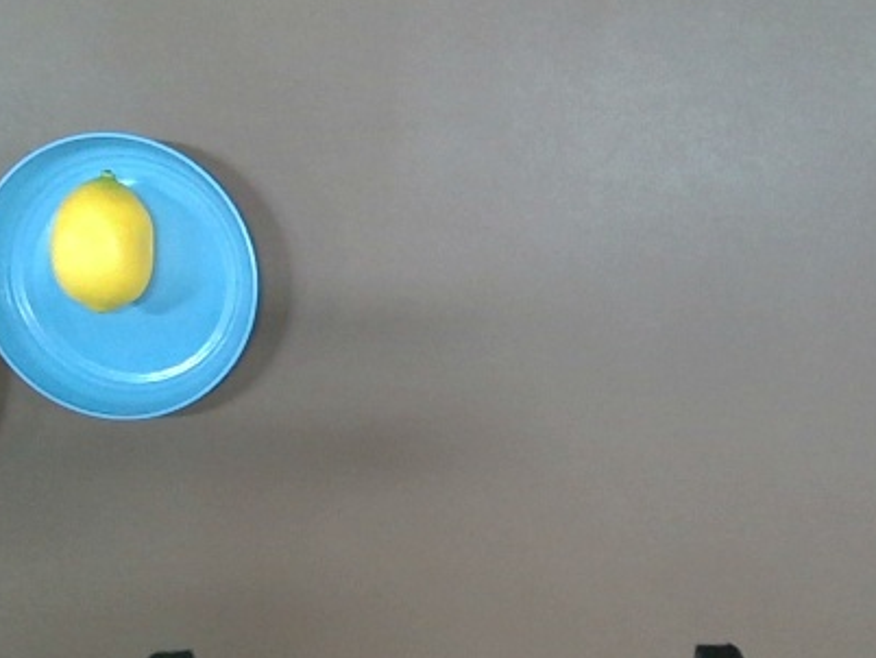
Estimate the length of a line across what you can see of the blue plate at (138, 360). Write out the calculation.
Real span ≈ 19.6 cm
Opposite edges: (115, 133), (115, 417)
Apparent span = 417 - 133 = 284 px
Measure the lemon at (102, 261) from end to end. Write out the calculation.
Real span ≈ 9.0 cm
Opposite edges: (102, 173), (102, 310)
Apparent span = 310 - 173 = 137 px
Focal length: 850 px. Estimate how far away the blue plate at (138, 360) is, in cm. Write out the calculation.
Distance from the camera = focal length * real span / apparent span = 850 * 19.6 / 284 = 58.7 cm
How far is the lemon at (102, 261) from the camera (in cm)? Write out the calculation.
Distance from the camera = focal length * real span / apparent span = 850 * 9.0 / 137 = 55.8 cm
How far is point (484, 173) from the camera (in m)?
0.59
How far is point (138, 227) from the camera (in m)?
0.55
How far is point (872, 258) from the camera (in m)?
0.59
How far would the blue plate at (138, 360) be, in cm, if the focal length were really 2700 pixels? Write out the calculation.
Distance from the camera = focal length * real span / apparent span = 2700 * 19.6 / 284 = 186.3 cm
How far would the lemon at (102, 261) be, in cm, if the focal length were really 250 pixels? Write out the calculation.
Distance from the camera = focal length * real span / apparent span = 250 * 9.0 / 137 = 16.4 cm
